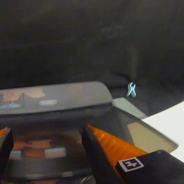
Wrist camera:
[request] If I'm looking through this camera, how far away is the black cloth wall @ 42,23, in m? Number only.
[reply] 0.519
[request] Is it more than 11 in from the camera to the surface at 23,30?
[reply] yes
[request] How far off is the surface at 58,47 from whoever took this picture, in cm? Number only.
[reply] 65.7
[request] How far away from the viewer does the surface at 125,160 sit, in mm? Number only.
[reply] 92
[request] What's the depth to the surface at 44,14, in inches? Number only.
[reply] 19.2
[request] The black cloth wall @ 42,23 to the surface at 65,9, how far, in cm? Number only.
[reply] 12.1
